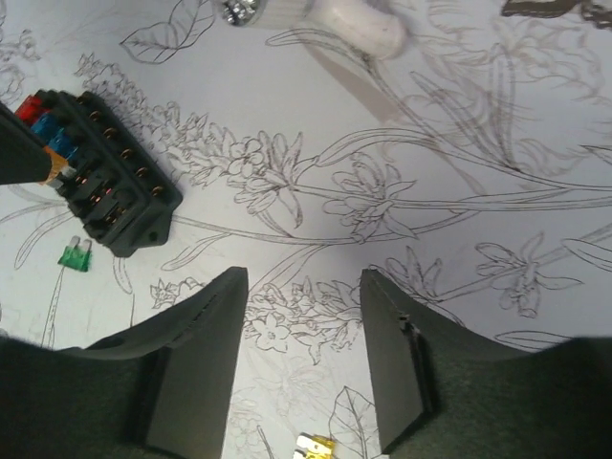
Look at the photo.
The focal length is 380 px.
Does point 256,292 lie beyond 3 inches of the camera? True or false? True
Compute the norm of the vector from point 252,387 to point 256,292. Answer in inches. About 2.0 inches
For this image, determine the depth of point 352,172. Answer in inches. About 7.7 inches
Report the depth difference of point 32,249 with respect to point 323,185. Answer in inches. About 1.6 inches
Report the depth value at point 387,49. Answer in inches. About 7.1 inches
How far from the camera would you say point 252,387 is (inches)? About 7.9 inches
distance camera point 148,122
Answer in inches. About 8.8 inches
